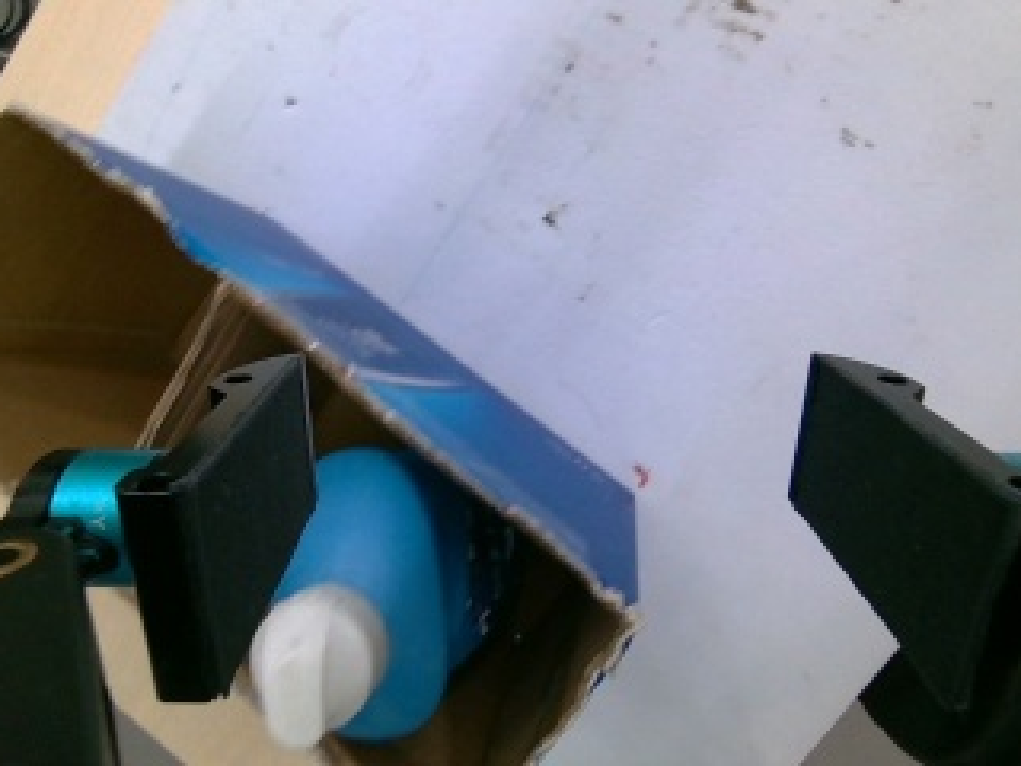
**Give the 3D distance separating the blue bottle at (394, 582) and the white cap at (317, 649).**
About 31mm

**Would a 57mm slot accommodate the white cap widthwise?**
Yes

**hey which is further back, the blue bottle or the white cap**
The blue bottle

